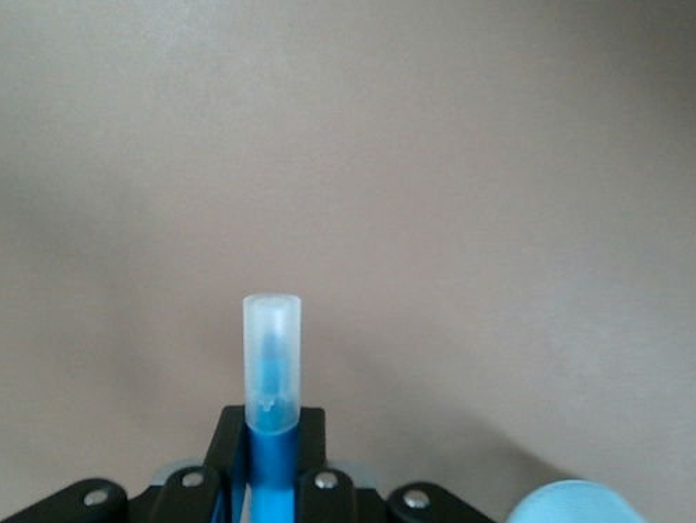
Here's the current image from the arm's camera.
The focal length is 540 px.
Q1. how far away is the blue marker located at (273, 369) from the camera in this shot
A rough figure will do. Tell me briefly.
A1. That's 14 cm.

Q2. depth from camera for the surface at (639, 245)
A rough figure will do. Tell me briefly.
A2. Around 32 cm.

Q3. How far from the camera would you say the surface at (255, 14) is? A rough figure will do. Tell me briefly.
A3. The depth is 29 cm.

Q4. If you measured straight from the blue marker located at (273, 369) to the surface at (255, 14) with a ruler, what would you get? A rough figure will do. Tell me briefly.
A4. That's roughly 22 cm.

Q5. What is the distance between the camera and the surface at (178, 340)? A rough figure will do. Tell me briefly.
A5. I'd estimate 31 cm.

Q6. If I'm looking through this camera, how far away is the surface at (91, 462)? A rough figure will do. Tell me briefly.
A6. Estimated at 31 cm.

